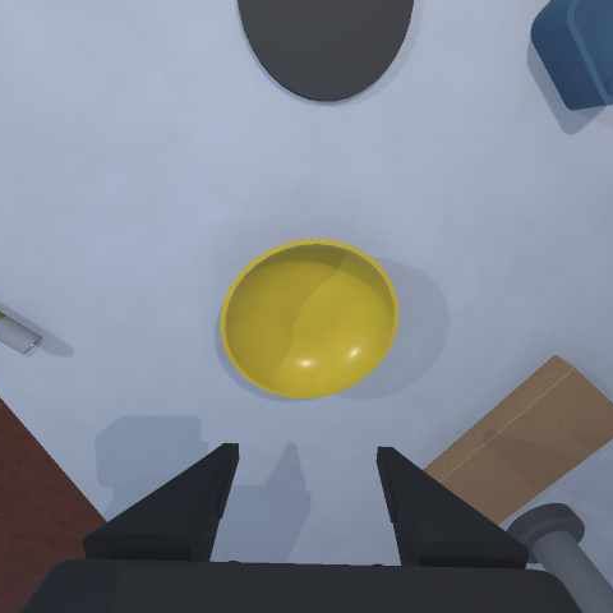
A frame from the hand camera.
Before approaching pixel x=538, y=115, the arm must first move 6 in to the right and 6 in up.
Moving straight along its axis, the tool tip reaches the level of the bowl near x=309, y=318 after 5 in.
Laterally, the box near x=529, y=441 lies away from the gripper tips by 8 in to the right.
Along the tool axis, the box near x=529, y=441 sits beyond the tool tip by 6 in.
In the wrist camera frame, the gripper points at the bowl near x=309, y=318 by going up.
